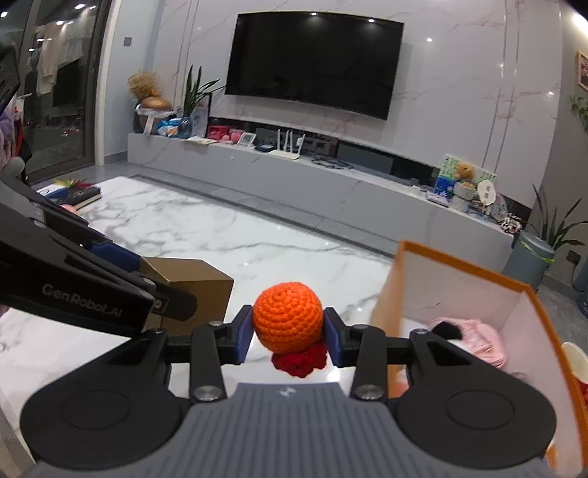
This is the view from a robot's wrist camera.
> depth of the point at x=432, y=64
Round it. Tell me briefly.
Estimated at 128 cm.
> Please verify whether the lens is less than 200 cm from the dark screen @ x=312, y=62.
Yes.
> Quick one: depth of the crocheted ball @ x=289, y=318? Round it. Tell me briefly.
About 12 cm from the camera.
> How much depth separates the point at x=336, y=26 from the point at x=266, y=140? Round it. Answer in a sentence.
The point at x=266, y=140 is 61 cm farther back.
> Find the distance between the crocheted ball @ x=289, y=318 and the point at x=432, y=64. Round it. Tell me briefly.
Best guess: 188 cm.
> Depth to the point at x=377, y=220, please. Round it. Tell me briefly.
Roughly 161 cm.
